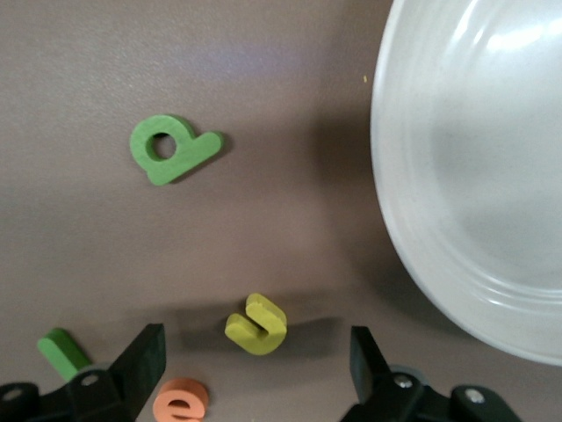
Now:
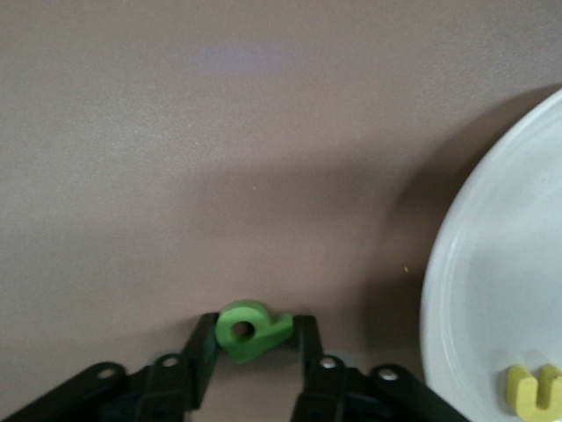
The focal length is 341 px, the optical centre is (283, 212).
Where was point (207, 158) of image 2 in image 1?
out of view
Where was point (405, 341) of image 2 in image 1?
[361, 168]
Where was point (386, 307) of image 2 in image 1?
[341, 126]
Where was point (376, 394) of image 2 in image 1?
on the gripper
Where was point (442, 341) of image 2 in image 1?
[400, 154]
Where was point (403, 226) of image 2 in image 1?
[362, 21]
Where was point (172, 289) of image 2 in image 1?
[92, 102]
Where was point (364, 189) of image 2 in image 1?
out of view
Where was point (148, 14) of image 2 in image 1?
out of view
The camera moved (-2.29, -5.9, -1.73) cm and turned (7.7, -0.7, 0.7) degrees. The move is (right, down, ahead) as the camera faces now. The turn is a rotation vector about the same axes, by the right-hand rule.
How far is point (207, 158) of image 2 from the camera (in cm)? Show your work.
Match in image 1: out of view, so can't triangulate
Depth by eye ≈ 14.6 cm
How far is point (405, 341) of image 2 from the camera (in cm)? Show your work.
Match in image 1: (361, 168)
Lens distortion: small
With the camera's turn undone = (361, 168) rotated by (-7.7, 0.7, -0.7) degrees = (364, 213)
Disparity in y = 213 - 341 = -128 px
Pixels from centre = 213 - 212 = 1 px
Depth = (focal length * move down - pixels from centre * move ahead) / disparity = (341 * (-5.9) - 1 * (-1.73)) / (-128) = (-2011.9 - (-1.73)) / (-128) = -2010.17 / (-128) = 15.7 cm
